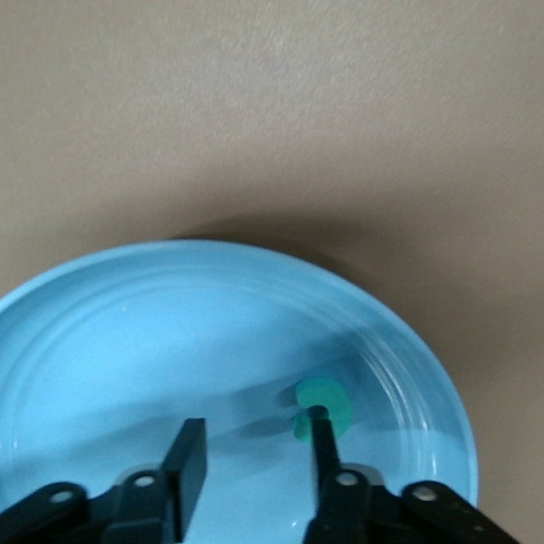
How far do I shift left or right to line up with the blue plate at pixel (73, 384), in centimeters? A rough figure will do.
left 7 centimeters
